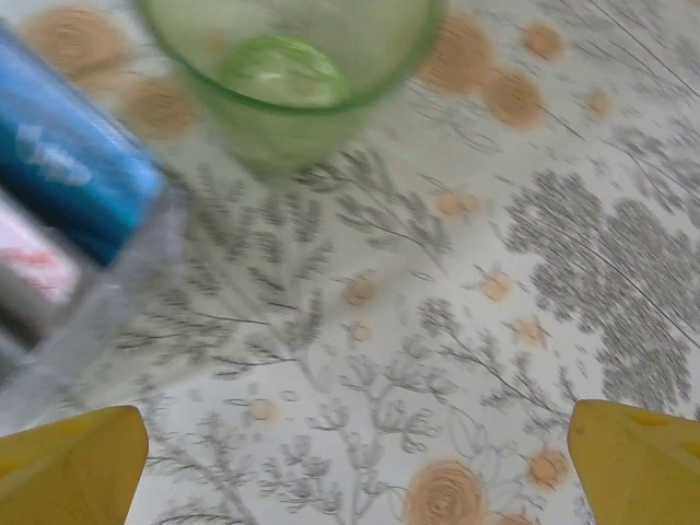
[request] Compute the x-y correction (tool frame, no approach) needed to point the gripper at the green cup. In cm, please.
[reply] Left by 2.9 cm, up by 6.6 cm
[request] Distance the end effector must still advance to come level with the green cup? In cm, please.
[reply] 14.7 cm
